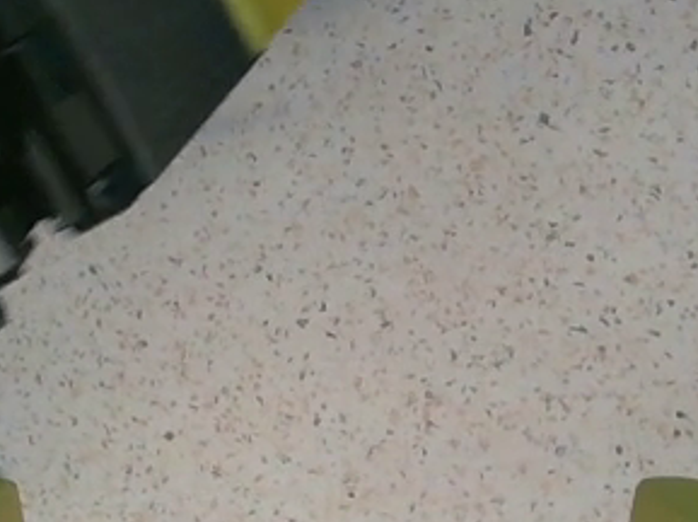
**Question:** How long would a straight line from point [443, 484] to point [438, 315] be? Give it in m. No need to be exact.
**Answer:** 0.06 meters

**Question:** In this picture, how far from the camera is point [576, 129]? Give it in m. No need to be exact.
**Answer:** 0.31 meters

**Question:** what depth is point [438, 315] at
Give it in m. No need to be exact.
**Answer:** 0.32 meters

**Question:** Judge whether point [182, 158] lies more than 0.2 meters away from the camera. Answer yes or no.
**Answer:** yes

